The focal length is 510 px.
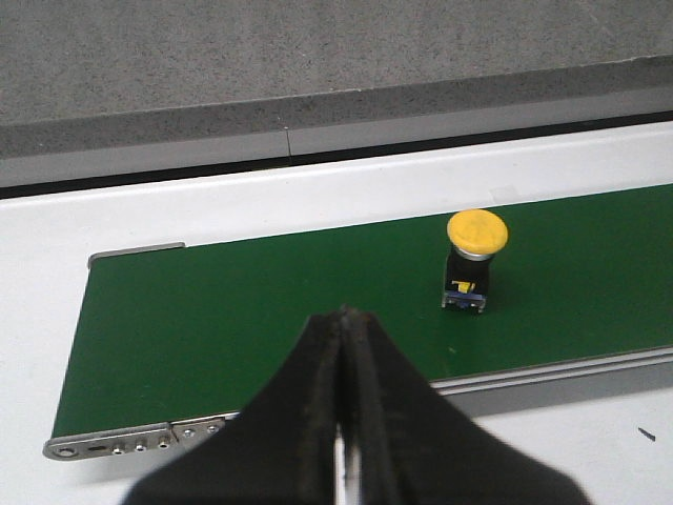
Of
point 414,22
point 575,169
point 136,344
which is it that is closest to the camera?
point 136,344

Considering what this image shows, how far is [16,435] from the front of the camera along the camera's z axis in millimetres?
399

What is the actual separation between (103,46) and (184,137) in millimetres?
170

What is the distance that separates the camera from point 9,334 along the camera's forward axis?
0.458m

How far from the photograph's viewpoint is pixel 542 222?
0.435 m

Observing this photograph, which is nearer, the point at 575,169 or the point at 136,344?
the point at 136,344

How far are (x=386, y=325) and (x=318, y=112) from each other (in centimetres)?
26.5

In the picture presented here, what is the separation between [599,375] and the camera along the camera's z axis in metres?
0.414

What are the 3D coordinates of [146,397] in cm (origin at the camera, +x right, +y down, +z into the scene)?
(-12.7, 11.2, 34.6)

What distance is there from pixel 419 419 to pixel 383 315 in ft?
1.020

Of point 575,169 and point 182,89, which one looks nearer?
point 182,89

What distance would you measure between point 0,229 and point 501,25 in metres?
0.601

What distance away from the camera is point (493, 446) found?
0.219 feet

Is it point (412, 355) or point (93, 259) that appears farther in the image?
point (93, 259)

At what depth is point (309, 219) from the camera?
0.542 metres

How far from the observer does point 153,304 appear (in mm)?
396

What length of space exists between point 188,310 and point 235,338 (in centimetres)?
4.5

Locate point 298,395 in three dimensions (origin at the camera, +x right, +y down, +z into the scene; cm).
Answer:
(-0.6, 2.6, 8.0)

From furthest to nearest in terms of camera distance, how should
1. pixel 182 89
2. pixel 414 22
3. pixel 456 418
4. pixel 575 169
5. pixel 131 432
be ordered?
1. pixel 414 22
2. pixel 575 169
3. pixel 182 89
4. pixel 131 432
5. pixel 456 418

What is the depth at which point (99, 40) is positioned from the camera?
0.617 metres

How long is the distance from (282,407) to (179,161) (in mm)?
544

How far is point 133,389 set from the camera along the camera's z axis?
350 millimetres

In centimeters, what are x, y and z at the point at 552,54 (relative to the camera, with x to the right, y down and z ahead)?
(23.4, -19.0, 56.6)
